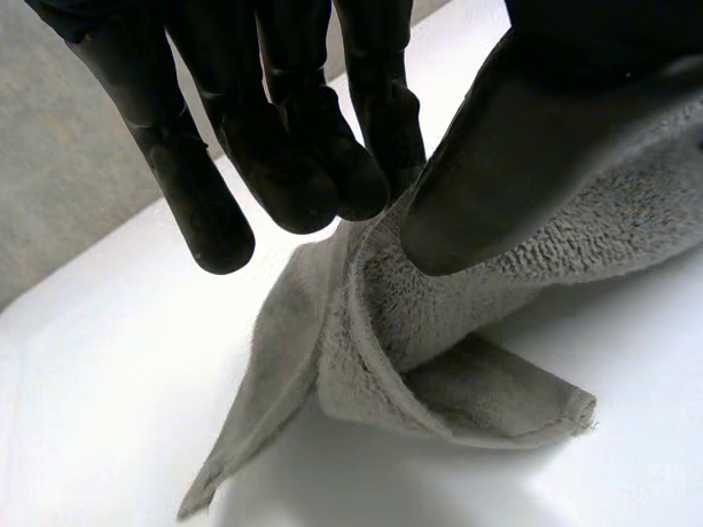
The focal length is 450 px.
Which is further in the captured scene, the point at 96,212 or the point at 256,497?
the point at 96,212

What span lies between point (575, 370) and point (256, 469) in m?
0.199

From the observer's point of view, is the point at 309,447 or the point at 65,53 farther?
the point at 65,53

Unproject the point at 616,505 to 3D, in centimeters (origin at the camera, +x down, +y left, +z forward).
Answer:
(10.8, -11.8, 19.7)

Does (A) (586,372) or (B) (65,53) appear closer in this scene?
(A) (586,372)

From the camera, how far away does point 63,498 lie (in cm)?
33.2

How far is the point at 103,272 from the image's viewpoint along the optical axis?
1.918ft

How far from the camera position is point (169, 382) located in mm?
376

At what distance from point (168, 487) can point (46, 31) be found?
56.6 centimetres

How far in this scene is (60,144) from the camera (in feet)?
1.996

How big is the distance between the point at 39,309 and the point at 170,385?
33.7 cm

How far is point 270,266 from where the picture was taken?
0.436m

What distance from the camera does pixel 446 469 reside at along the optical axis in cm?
23.6

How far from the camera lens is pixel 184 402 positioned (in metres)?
0.352

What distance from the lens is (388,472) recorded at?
0.247 meters

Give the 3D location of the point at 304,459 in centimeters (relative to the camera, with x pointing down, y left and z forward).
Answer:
(11.9, 2.8, 27.1)

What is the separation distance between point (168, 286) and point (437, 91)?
0.405 m

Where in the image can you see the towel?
[447,378]
